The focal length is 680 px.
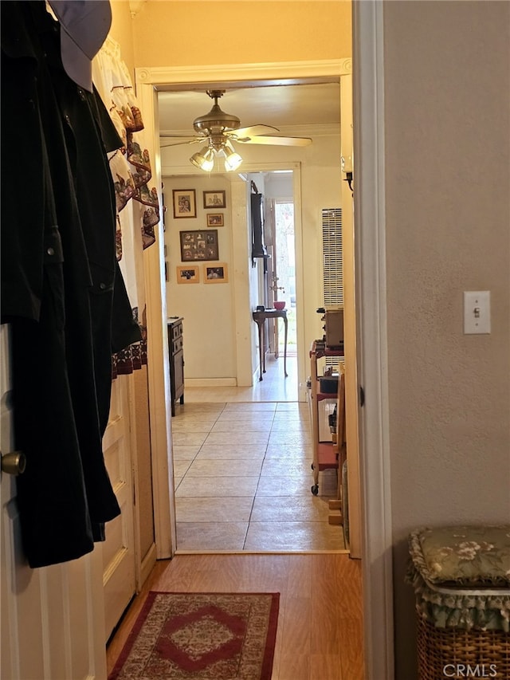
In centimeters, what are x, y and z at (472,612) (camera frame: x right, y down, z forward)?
(46, 58, 145)

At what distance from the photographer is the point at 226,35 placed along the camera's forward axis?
2.91m

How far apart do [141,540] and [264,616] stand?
641 millimetres

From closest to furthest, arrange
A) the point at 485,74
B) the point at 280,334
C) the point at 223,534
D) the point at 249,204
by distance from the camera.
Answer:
the point at 485,74
the point at 223,534
the point at 249,204
the point at 280,334

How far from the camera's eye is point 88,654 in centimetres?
185

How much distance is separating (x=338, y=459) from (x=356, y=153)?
2163mm

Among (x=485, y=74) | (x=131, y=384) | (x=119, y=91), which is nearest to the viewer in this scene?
(x=485, y=74)

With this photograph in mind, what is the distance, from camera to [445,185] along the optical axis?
1.68 meters

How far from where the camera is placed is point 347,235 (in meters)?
3.02

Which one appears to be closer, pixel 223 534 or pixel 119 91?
pixel 119 91

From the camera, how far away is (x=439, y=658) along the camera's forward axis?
1493 mm

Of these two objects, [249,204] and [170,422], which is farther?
[249,204]

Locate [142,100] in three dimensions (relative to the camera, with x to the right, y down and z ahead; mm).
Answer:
(-488, -1038, 2949)

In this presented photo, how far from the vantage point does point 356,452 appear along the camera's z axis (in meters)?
3.04

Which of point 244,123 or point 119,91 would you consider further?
point 244,123

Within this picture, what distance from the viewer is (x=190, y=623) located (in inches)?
99.6

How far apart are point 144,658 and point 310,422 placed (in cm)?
345

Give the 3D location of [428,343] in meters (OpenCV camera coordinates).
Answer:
(0.44, 0.01, 1.72)

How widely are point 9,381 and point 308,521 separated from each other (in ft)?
7.84

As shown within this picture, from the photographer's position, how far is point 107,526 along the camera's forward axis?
2.41 m

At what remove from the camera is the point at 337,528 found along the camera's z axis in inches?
134

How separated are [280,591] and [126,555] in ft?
2.11

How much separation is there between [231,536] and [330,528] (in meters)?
0.50
